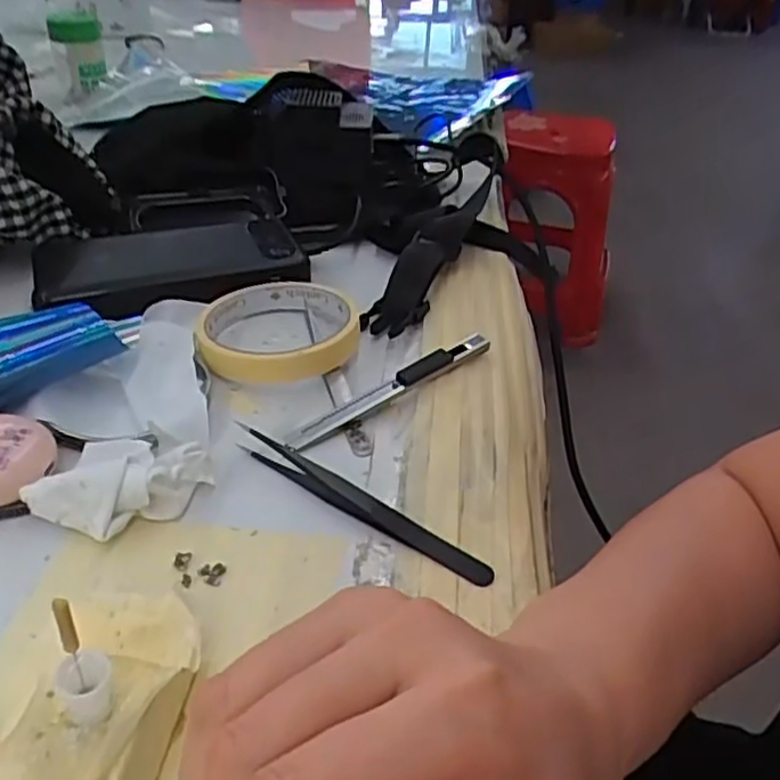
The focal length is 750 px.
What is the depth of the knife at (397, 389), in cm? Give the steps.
Opposite edges: (288, 445), (484, 337)
Real size parallel to the image plane ≈ 11.4 cm
Size in pixels = √((484 − 288)² + (445 − 337)²) = 224 px
Distance = focal length × real size / size in pixels = 750 × 11.4 / 224 = 38.2 cm
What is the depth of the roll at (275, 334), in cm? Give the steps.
Opposite edges: (195, 341), (359, 323)
Real size parallel to the image plane ≈ 9.1 cm
Size in pixels = √((359 − 195)² + (341 − 323)²) = 165 px
Distance = focal length × real size / size in pixels = 750 × 9.1 / 165 = 41.4 cm
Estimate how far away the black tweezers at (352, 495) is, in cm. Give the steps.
Opposite edges: (241, 427), (493, 579)
Real size parallel to the image plane ≈ 12.6 cm
Size in pixels = √((493 − 241)² + (579 − 427)²) = 294 px
Distance = focal length × real size / size in pixels = 750 × 12.6 / 294 = 32.1 cm
